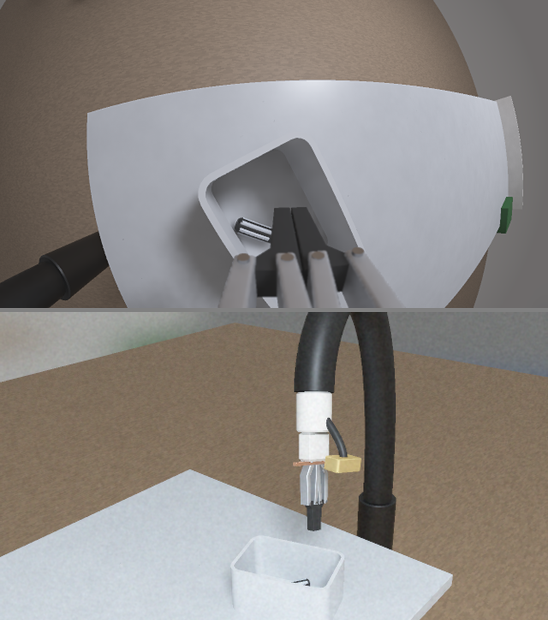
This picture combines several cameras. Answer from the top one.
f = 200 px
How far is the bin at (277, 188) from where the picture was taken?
Around 27.3 centimeters.

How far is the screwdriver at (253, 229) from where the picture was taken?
Around 23.8 centimeters.

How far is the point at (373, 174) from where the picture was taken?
Around 32.1 centimeters.

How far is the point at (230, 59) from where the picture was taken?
Around 113.9 centimeters.

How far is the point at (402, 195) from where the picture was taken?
Around 33.7 centimeters.

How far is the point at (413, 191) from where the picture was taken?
Around 34.8 centimeters.

